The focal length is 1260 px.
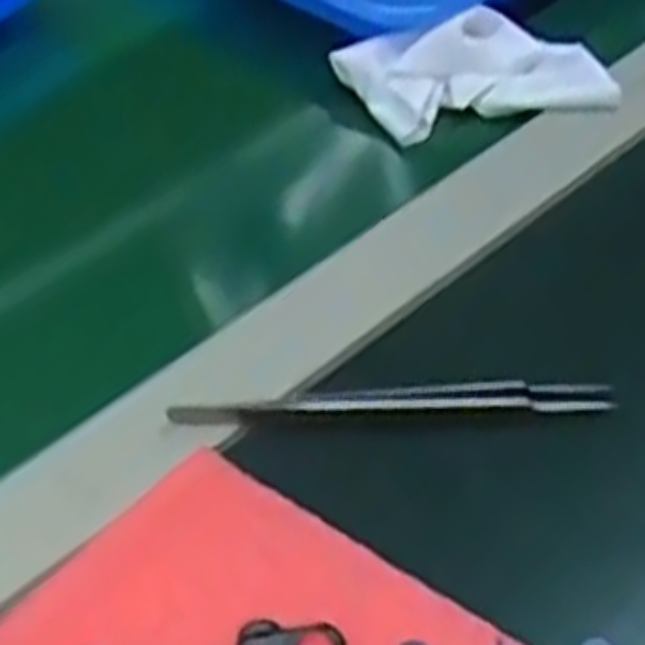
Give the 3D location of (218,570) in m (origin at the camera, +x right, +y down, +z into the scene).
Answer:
(-0.032, 0.077, 0.390)

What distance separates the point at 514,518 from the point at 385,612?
5.9cm

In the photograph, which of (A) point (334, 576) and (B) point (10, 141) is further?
(B) point (10, 141)

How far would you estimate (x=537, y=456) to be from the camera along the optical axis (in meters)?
0.429

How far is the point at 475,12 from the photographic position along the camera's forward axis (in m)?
0.625

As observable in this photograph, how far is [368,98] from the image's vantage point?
0.603 meters

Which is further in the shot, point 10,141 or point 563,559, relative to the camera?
point 10,141

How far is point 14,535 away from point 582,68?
36.7 centimetres

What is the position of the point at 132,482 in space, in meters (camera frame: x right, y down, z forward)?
(-0.063, 0.053, 0.417)

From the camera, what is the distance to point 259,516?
40.9 centimetres

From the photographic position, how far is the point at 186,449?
0.430 m

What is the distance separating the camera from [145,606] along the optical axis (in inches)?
14.81

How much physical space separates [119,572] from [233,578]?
0.115ft

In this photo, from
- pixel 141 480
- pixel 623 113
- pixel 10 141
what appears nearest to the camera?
pixel 141 480

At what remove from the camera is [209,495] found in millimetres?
414

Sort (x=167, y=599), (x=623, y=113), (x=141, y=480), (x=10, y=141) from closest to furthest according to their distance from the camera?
(x=167, y=599) → (x=141, y=480) → (x=623, y=113) → (x=10, y=141)

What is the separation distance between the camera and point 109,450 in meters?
0.426

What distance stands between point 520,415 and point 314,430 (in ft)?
0.235

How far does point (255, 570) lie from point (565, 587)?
0.315 feet

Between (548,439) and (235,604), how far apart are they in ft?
0.413

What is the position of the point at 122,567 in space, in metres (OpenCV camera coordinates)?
(-0.062, 0.075, 0.387)

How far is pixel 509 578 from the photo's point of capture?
397 millimetres
